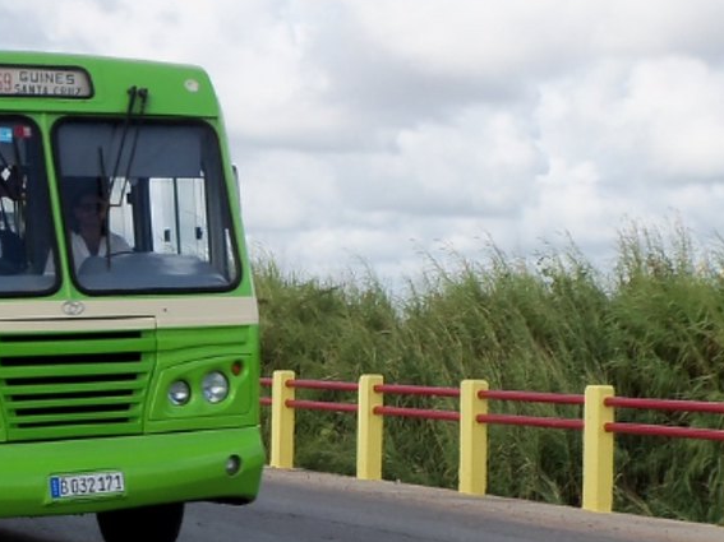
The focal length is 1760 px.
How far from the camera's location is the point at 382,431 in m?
18.0

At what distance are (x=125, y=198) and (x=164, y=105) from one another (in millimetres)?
590

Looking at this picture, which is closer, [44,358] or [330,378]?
[44,358]

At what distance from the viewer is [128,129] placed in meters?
9.33

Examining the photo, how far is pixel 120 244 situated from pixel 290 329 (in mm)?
14241

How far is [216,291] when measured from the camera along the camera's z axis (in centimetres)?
935

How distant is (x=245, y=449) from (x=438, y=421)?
29.4ft

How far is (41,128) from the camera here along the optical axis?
905cm

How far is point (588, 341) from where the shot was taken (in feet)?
59.6

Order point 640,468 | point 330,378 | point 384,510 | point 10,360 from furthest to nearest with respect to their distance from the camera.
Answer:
point 330,378
point 640,468
point 384,510
point 10,360

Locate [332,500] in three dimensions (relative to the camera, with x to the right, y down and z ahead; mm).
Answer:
(-245, 1912, 14626)

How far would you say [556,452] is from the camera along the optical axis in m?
17.0

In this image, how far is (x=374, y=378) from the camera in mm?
17210

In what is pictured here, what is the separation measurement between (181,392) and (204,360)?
21 centimetres

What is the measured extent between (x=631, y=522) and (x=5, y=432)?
20.8ft

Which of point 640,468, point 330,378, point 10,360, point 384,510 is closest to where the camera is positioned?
point 10,360

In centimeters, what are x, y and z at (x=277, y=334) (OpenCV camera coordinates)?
(-113, 86, 2359)

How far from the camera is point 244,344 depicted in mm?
9416

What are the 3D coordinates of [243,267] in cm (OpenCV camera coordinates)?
(-64, -2, 953)

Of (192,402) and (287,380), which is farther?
(287,380)

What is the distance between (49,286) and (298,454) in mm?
11165

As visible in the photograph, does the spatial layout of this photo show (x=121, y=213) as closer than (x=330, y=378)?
Yes

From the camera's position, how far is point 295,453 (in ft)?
64.7
